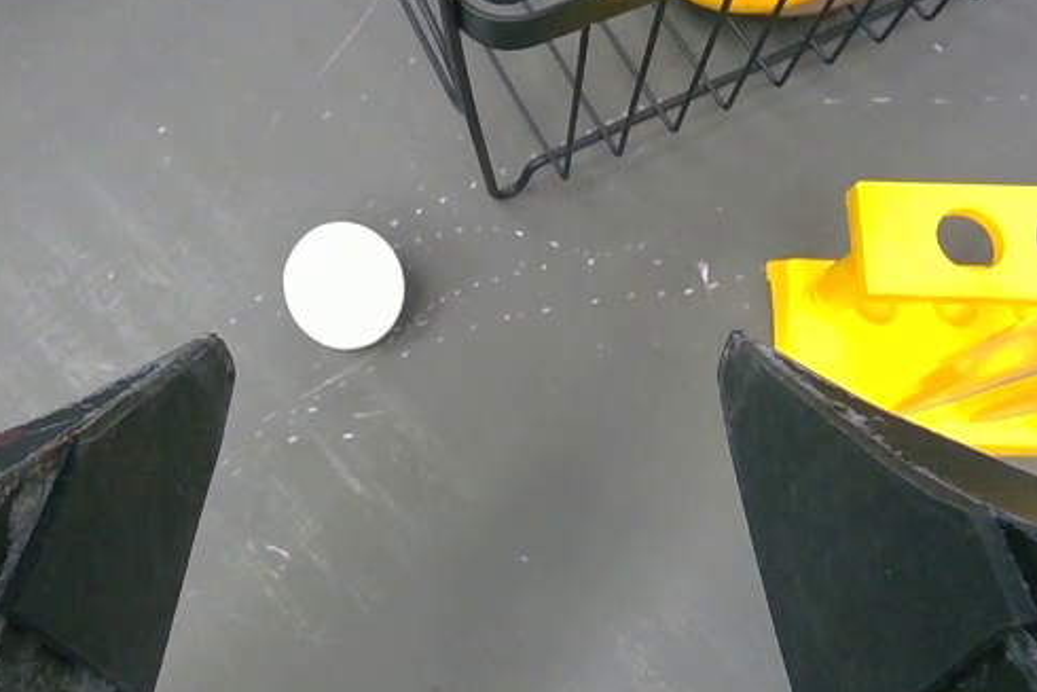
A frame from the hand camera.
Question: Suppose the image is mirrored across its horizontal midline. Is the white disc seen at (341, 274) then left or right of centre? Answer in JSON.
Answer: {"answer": "left"}

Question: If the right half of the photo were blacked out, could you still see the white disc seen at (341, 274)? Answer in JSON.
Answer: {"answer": "yes"}

